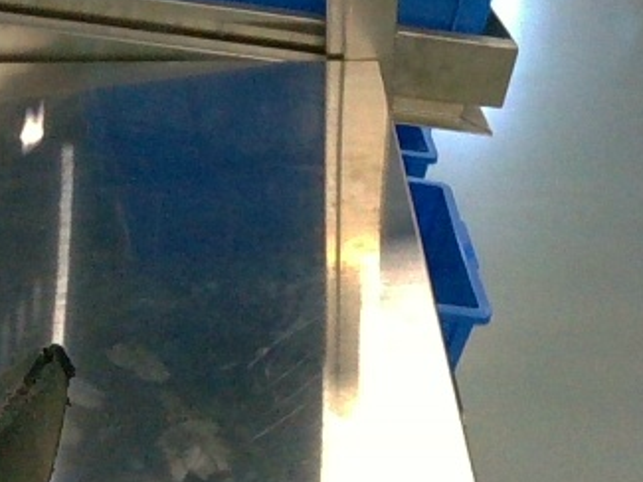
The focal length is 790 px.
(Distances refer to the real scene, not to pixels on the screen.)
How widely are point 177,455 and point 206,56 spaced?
1.598ft

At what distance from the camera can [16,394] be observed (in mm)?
91

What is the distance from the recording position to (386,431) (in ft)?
1.20

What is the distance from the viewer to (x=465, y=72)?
80.6 cm

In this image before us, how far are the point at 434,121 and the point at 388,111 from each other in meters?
0.20

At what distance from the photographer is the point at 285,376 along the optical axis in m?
0.40

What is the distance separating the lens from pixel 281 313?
43.5cm

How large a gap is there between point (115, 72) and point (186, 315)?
1.194ft

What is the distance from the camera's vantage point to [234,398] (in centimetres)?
38.3

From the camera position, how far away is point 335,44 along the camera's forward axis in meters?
0.73

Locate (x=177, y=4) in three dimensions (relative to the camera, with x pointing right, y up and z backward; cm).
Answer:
(-14.0, 22.9, -75.4)

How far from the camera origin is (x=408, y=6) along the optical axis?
80.1 cm

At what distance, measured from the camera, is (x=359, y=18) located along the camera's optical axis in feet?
2.36

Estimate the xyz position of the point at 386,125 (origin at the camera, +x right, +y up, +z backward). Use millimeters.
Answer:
(52, 93, -629)

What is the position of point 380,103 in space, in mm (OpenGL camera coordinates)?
(50, 117, -666)

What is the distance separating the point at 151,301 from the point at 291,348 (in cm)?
8.7
